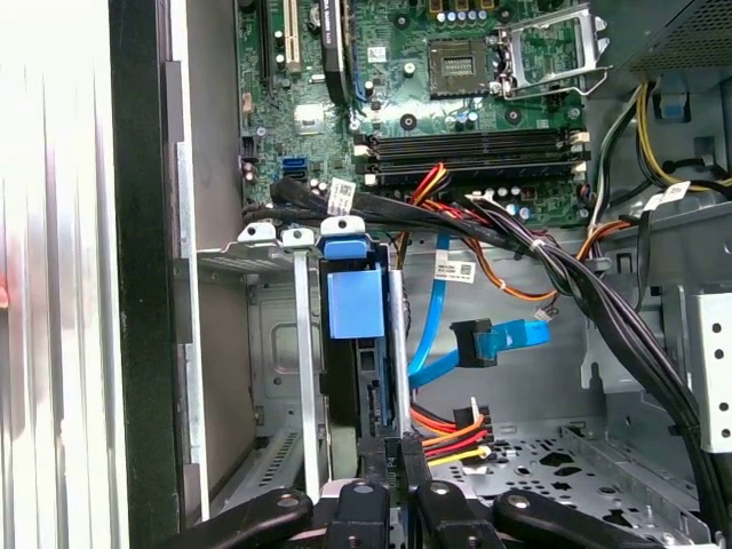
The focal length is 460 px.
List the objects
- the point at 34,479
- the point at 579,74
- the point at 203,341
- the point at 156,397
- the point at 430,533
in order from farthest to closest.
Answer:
the point at 34,479, the point at 579,74, the point at 203,341, the point at 156,397, the point at 430,533

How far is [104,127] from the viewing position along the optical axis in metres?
0.343

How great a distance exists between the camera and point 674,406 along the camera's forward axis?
198 mm

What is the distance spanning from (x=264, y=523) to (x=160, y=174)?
125 millimetres

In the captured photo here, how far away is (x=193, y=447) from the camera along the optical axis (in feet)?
0.549

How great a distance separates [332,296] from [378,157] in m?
0.165

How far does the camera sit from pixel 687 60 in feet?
0.922

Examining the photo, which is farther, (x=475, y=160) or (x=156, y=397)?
(x=475, y=160)

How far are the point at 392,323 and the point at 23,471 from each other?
1.080 ft

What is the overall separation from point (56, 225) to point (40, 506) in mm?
210

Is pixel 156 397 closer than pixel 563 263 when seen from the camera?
Yes

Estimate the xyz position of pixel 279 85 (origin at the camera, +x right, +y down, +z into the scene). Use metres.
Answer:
(-0.060, -0.139, 0.324)

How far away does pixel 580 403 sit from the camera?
1.078 ft

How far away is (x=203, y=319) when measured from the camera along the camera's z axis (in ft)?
0.776

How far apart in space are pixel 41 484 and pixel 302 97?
0.345m

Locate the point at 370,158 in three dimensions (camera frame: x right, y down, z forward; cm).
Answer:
(0.4, -8.3, 31.2)

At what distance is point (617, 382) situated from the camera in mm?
272

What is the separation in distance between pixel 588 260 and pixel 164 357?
259mm

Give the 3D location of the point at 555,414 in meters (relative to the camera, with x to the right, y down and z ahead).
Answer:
(0.140, 0.099, 0.329)

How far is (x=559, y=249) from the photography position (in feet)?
0.851

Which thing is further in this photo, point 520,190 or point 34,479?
point 34,479

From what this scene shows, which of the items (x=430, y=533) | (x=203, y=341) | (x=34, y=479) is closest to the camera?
(x=430, y=533)

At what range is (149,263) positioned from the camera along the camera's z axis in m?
0.163
